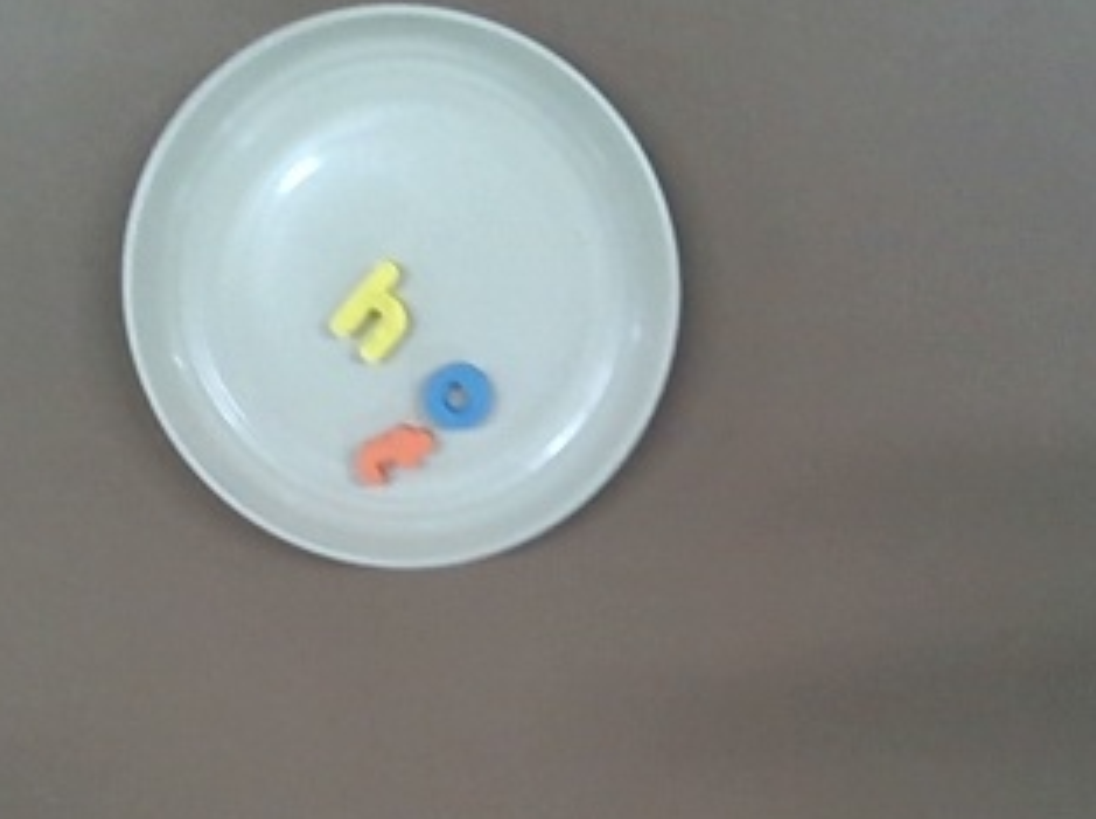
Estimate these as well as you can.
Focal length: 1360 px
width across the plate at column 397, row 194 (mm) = 198
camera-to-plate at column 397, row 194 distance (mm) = 492
